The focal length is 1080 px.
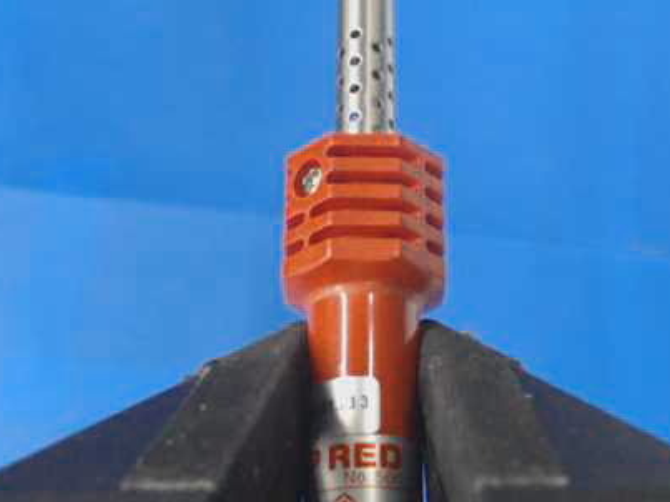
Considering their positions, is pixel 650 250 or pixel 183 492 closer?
pixel 183 492

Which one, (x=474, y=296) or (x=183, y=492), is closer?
(x=183, y=492)

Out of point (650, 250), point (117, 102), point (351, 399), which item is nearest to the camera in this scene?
point (351, 399)

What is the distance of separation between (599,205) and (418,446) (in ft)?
0.404

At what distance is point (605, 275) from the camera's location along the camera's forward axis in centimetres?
24.7

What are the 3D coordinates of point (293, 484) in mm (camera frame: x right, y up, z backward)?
(-5, -30, -136)

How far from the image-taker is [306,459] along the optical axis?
146 millimetres

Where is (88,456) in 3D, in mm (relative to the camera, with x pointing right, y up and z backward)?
(-21, -18, -93)

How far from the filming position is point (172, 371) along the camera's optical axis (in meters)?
0.267

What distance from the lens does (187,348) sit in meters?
0.267

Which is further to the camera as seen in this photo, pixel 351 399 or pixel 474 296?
pixel 474 296

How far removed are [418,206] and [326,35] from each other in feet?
0.452

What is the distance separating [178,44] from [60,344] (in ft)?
0.277

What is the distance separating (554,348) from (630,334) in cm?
1.7

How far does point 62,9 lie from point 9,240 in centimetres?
6.6

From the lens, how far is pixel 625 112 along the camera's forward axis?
0.835 ft

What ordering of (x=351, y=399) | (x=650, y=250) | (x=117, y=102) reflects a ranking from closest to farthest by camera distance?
(x=351, y=399)
(x=650, y=250)
(x=117, y=102)

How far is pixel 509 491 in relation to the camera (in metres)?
0.082

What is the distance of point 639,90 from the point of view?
25.5 cm

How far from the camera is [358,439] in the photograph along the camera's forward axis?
141mm

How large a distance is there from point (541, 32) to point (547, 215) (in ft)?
0.151

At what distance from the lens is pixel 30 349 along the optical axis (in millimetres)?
279

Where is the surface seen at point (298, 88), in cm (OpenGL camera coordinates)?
(-0.9, 4.1, -27.7)
